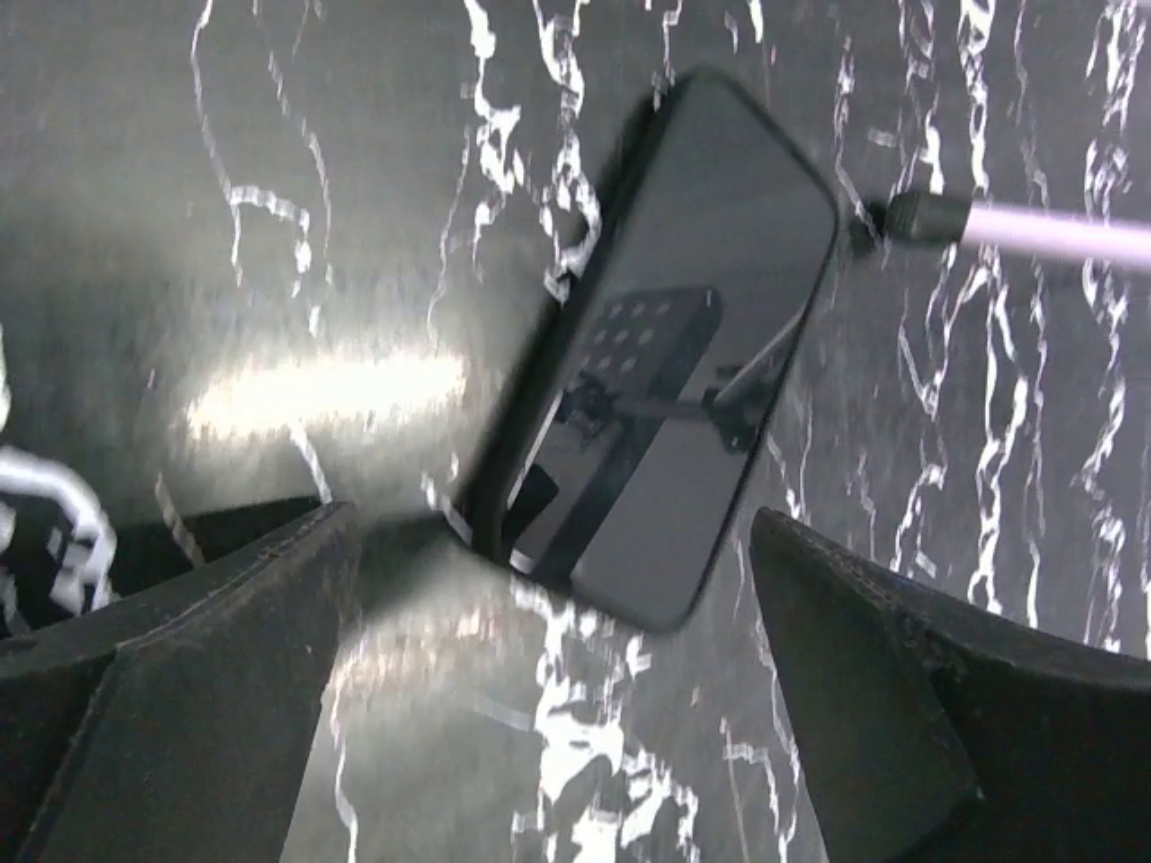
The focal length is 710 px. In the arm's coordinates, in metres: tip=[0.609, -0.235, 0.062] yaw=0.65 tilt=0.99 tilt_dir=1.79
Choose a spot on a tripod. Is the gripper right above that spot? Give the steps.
Tripod: at (1061, 236)
Spot straight below the gripper: (504, 512)
Gap right in the image ≈ 0.177 m
Gap up in the image ≈ 0.083 m
Image right, in the arm's axes = (cos(yaw), sin(yaw)) = (cos(0.65), sin(0.65)) = (0.796, 0.605)
Image up, in the arm's axes = (-sin(yaw), cos(yaw)) = (-0.605, 0.796)
Move = gap right × image right + gap up × image up = 0.177 × (0.796, 0.605) + 0.083 × (-0.605, 0.796) = (0.091, 0.173) m
Target = tip + move = (0.609, -0.235) + (0.091, 0.173) = (0.700, -0.062) m
Distance to move = √(0.091² + 0.173²) = 0.195 m
Lined up (within 0.02 m)? 0.195 ≥ 0.02, so no
